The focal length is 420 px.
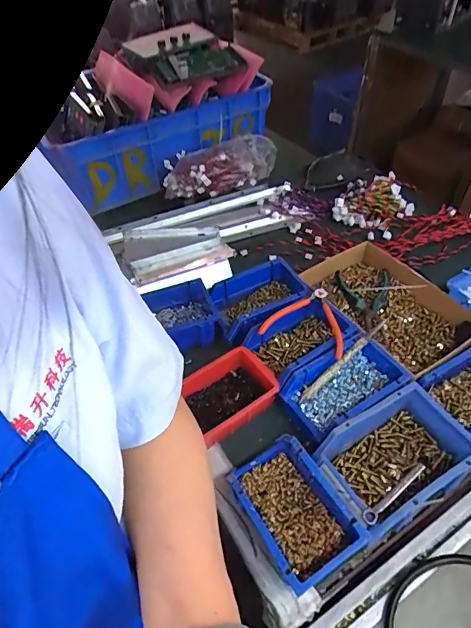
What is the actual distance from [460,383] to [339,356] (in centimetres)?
18.7

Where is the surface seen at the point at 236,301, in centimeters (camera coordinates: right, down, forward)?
(0.2, -2.3, 78.1)

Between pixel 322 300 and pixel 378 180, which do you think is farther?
pixel 378 180

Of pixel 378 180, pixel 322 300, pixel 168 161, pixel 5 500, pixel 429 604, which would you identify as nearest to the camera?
pixel 5 500

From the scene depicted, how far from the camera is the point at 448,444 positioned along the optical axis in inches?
22.13

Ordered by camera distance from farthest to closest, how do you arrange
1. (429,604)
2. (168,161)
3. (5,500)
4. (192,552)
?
1. (168,161)
2. (429,604)
3. (192,552)
4. (5,500)

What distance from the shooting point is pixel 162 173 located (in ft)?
3.717

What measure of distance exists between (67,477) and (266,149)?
105.1 centimetres

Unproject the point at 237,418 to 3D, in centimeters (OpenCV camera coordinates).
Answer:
(0.3, 14.6, 59.5)

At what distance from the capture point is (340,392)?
0.632 metres

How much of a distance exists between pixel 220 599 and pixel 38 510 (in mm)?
125

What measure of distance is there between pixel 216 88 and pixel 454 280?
0.781 meters

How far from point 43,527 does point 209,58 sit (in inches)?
50.20

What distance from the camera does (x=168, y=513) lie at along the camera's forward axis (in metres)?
0.292

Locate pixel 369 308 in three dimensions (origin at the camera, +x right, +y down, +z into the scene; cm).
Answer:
(22.8, -0.9, 72.0)

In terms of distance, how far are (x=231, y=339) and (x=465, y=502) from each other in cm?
40.2

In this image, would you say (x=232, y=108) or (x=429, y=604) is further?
(x=232, y=108)

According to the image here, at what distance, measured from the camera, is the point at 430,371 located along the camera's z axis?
59.7 centimetres

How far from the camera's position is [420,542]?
54.7cm

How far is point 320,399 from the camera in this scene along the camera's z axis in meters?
0.634

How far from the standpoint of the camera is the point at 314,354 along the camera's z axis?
2.032 ft

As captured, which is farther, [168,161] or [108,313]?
[168,161]

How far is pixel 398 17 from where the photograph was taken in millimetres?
2052
